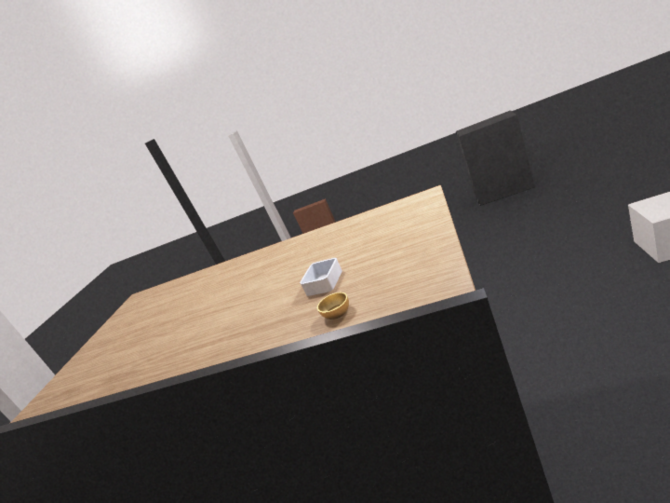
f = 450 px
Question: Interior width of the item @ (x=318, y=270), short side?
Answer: 7.1cm

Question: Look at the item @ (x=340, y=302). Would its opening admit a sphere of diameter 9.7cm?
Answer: no

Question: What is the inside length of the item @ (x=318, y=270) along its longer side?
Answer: 9.3cm

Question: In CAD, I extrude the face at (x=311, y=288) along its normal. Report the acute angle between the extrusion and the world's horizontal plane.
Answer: 0 deg

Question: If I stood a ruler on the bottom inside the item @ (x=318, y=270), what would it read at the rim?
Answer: 3.4cm

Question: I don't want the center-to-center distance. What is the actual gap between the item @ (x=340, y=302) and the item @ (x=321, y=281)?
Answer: 7.5cm

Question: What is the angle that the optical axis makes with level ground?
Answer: 22 deg

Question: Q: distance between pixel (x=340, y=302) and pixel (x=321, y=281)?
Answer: 9.6cm

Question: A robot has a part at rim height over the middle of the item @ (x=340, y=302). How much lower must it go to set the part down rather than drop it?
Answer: 2.5cm

